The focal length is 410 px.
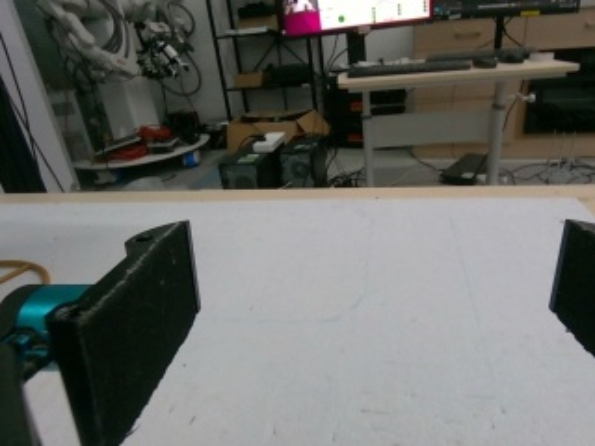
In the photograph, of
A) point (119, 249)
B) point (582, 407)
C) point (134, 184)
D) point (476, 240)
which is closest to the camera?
point (582, 407)

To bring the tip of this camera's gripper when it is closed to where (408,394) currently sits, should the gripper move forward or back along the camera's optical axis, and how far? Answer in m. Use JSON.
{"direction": "forward", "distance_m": 0.084}

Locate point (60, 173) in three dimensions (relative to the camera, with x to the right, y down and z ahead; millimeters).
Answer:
(-1242, -260, 2227)

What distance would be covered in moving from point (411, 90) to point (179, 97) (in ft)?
6.17

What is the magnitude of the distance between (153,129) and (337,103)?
1.28 meters

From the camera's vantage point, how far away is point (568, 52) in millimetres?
2054

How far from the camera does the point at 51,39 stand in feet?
7.93

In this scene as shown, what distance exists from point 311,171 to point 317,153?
12.4cm

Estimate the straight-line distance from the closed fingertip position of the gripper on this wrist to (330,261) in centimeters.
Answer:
20.9

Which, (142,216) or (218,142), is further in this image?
(218,142)

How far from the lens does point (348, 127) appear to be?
111.15 inches

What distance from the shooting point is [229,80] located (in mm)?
3279

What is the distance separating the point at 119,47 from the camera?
2.67 metres

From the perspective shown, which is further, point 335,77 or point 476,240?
point 335,77

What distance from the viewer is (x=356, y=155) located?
2781mm

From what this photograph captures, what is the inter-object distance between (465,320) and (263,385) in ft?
0.41

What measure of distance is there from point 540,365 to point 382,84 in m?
1.25

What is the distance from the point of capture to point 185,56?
302.4 centimetres

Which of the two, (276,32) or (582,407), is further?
(276,32)

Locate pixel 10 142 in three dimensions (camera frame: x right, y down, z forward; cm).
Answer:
(-86.2, -24.4, 128.5)

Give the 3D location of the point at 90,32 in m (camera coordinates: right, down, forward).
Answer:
(-1.294, -1.197, 2.632)

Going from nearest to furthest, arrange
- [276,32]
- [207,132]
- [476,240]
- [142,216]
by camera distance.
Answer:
[476,240] < [142,216] < [276,32] < [207,132]

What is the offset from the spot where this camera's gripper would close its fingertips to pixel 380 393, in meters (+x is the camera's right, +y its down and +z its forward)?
(0.023, 0.079, 0.087)

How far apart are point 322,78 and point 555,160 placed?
165.6 cm

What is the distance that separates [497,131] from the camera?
1706mm

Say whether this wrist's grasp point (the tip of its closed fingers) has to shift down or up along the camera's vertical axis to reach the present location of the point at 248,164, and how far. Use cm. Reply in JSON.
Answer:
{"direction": "up", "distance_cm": 23.7}

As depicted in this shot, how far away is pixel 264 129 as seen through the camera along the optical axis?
101.91 inches
